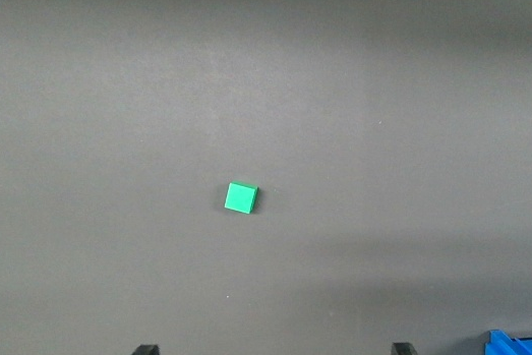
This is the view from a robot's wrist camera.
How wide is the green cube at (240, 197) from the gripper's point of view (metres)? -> About 0.044m across.
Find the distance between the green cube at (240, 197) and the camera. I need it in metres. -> 0.564m or so.
